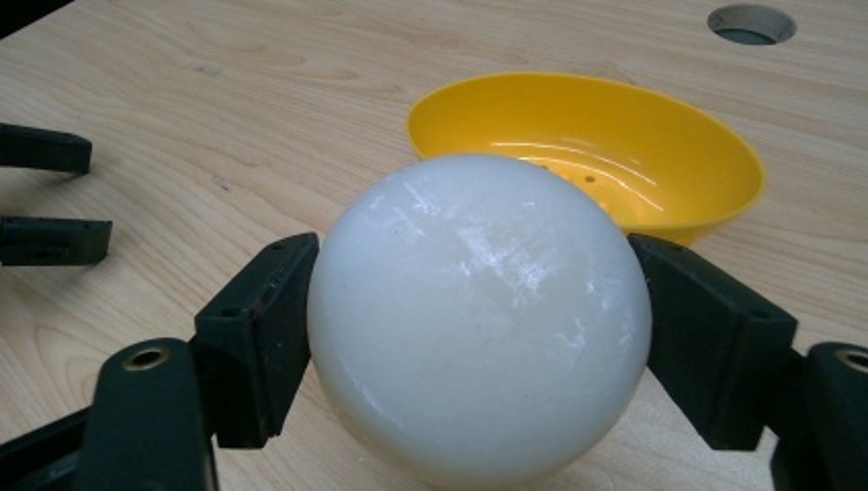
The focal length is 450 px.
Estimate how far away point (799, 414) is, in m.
0.07
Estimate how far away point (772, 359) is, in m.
0.07
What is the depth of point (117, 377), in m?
0.06
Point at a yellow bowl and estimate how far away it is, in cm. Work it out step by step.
Position in the image: (658, 144)
Edges: (439, 88), (753, 201)
Size in pixels = sqrt((753 - 439)**2 + (201 - 88)**2) = 334 px
Actual size ~ 12.2 cm
Distance from the camera = focal length * actual size / size in pixels = 450 * 12.2 / 334 = 16.4 cm
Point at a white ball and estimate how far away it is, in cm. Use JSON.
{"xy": [482, 320], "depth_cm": 7.6}
